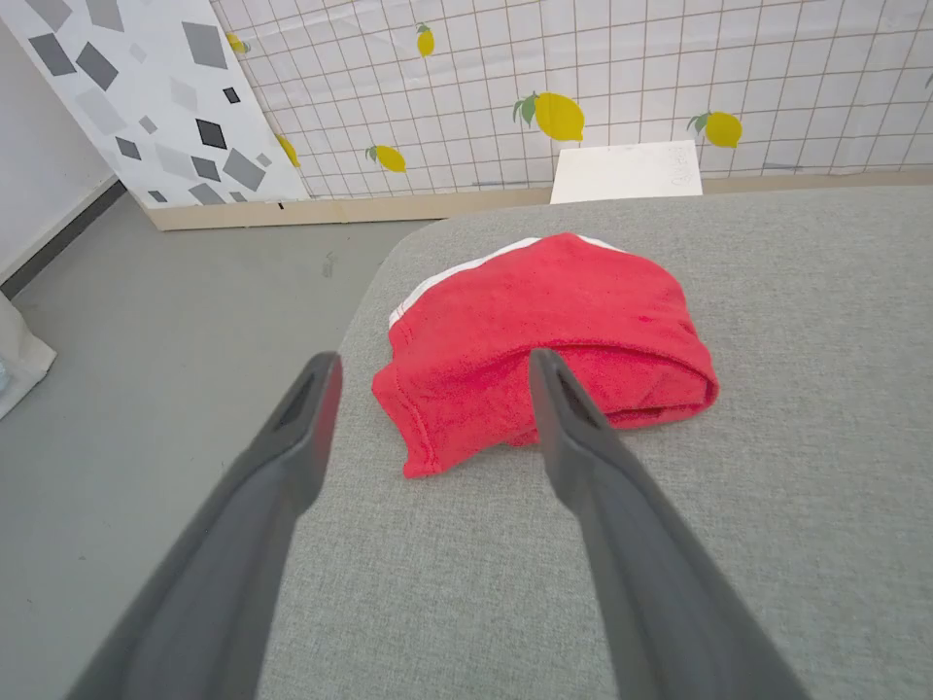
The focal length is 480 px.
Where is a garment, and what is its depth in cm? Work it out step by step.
Location: (545, 330)
Endpoints: (374, 380), (687, 311)
Span in pixels = sqrt((687 - 374)**2 + (380 - 311)**2) = 321 px
Physical span ~ 17.2 cm
Depth = focal length * physical span / span in pixels = 480 * 17.2 / 321 = 25.7 cm
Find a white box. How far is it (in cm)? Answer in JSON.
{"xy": [626, 171], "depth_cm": 76.4}
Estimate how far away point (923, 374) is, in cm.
22.0
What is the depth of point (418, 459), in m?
0.267
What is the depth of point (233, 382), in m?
0.911
